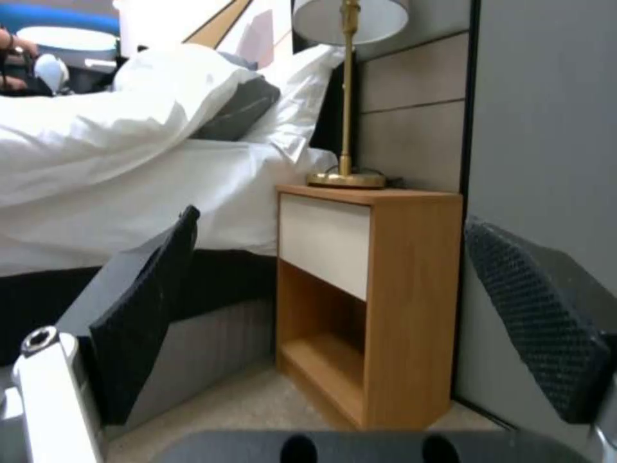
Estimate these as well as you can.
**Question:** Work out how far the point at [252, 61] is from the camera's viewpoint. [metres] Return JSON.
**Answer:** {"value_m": 1.398}

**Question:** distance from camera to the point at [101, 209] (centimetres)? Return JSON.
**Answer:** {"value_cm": 61.4}

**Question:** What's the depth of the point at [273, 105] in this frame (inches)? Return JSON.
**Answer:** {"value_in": 38.6}

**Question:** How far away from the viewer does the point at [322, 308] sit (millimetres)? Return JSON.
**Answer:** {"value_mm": 1032}

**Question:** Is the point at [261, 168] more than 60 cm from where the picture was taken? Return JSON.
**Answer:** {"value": true}

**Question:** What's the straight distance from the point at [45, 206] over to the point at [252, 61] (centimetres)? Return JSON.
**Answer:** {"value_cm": 102.2}

